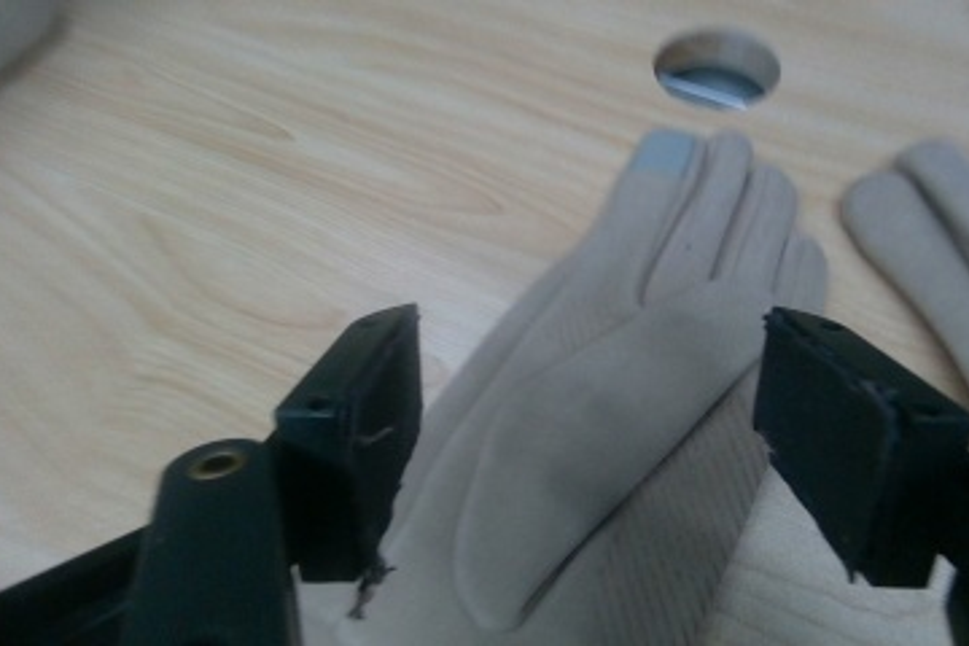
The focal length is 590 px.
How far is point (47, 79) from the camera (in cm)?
26.9
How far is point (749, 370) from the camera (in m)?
0.154
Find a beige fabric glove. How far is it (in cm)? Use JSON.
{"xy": [585, 467], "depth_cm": 14.3}
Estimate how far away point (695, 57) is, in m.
0.247
